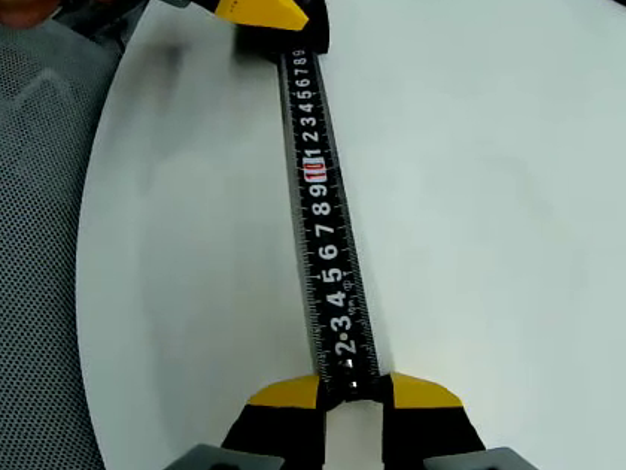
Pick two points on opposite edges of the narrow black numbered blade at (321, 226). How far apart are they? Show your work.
Actual span ~ 2.2 cm
Opposite edges: (296, 231), (349, 221)
Span in pixels = sqrt((349 - 296)**2 + (231 - 221)**2) = 54 px
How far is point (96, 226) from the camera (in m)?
0.16
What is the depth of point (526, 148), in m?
0.16
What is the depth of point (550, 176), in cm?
15.2
